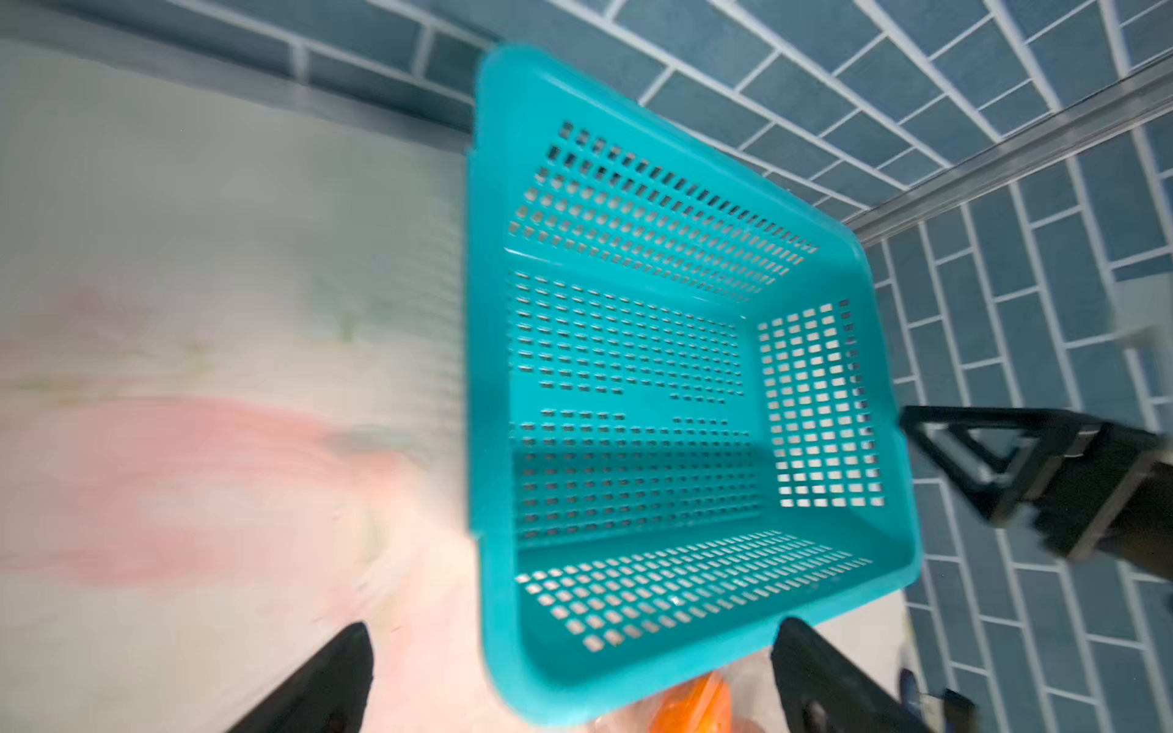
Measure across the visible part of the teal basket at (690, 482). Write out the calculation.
Real size ≈ 25.8 cm
Opposite edges: (652, 114), (709, 669)
Size in pixels = √((709 - 652)² + (669 - 114)²) = 558 px
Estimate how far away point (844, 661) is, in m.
0.077
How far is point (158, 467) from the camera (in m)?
0.177
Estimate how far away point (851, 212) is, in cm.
52.5
